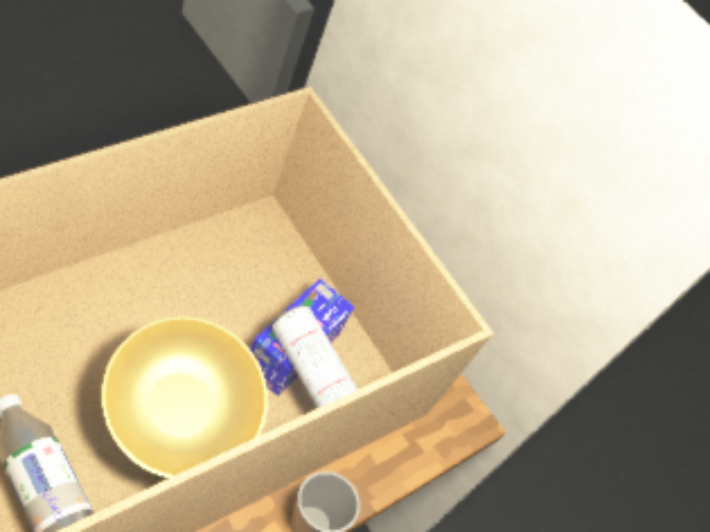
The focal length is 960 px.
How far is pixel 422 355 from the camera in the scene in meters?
1.226

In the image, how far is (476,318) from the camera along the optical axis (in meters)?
1.112

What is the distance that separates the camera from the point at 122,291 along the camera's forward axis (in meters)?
1.246

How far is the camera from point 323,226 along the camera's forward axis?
4.332 feet

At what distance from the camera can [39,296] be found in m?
1.207

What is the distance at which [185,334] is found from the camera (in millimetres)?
1125

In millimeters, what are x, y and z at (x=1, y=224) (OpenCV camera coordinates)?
(-412, -49, 1084)

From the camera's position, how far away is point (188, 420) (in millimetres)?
1108

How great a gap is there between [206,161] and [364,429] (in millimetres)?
396

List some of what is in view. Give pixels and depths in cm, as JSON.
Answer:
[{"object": "bottle", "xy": [39, 470], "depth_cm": 101.7}, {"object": "cup", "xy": [323, 508], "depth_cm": 115.4}, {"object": "bowl", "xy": [183, 395], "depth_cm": 111.7}, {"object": "can", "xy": [312, 357], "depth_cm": 113.5}]

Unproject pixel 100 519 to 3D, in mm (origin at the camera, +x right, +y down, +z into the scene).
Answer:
(-233, 233, 859)

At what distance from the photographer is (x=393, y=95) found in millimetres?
1356
